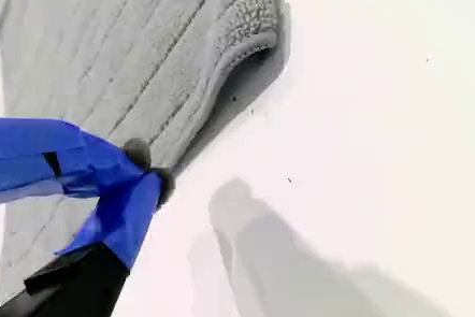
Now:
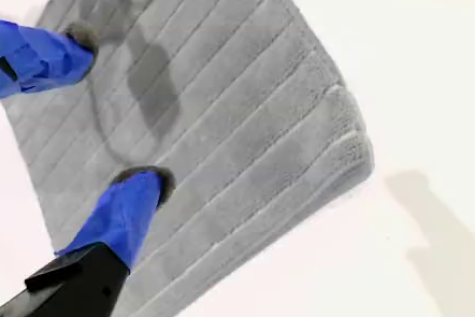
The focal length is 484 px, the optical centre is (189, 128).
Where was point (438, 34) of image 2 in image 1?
out of view
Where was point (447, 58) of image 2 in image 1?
out of view
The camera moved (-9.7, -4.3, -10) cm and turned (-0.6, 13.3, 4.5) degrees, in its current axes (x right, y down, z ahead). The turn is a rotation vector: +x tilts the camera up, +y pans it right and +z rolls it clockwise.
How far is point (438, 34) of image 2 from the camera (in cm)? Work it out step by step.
Match in image 1: out of view, so can't triangulate
Estimated depth ≈ 21.5 cm
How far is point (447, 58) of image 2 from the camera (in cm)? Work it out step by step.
Match in image 1: out of view, so can't triangulate
Estimated depth ≈ 21.3 cm
